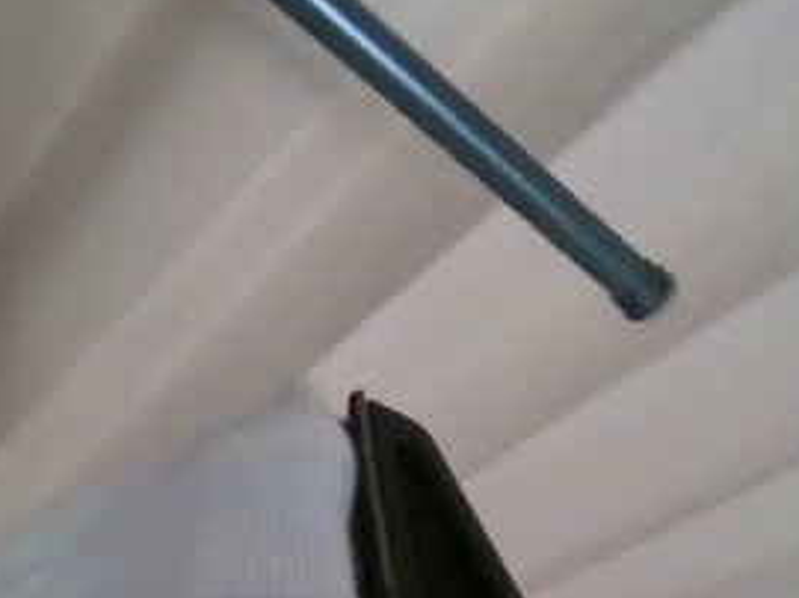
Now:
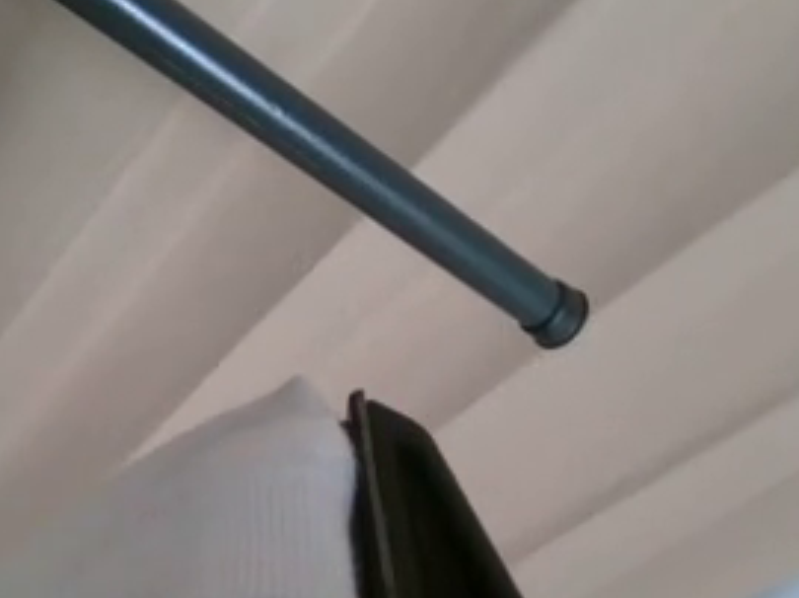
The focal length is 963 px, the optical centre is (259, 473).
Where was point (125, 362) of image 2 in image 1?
[247, 340]
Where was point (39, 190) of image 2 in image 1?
[190, 169]
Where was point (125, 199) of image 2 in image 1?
[267, 183]
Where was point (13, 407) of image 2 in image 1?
[138, 373]
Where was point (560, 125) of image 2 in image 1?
[684, 142]
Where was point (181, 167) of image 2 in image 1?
[322, 157]
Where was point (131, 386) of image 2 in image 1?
[250, 363]
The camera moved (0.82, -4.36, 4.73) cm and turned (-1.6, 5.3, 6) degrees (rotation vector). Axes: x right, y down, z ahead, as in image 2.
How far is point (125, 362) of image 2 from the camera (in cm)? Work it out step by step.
Same point in image 1: (247, 340)
Lens distortion: small
With the camera's turn undone = (247, 340) rotated by (1.6, -5.3, -6) degrees = (142, 318)
Disparity in y = 318 - 362 = -44 px
Pixels from centre = 318 - 473 = -155 px
Depth = (focal length * move down - pixels from centre * move ahead) / disparity = (963 * (-4.36) - (-155) * 4.73) / (-44) = (-4198.68 - (-733.15)) / (-44) = -3465.53 / (-44) = 78.8 cm
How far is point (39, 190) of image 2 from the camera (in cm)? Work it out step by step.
Same point in image 1: (190, 169)
Lens distortion: small
With the camera's turn undone = (190, 169) rotated by (1.6, -5.3, -6) degrees = (65, 149)
Disparity in y = 149 - 190 = -41 px
Pixels from centre = 149 - 473 = -324 px
Depth = (focal length * move down - pixels from centre * move ahead) / disparity = (963 * (-4.36) - (-324) * 4.73) / (-41) = (-4198.68 - (-1532.52)) / (-41) = -2666.16 / (-41) = 65.0 cm
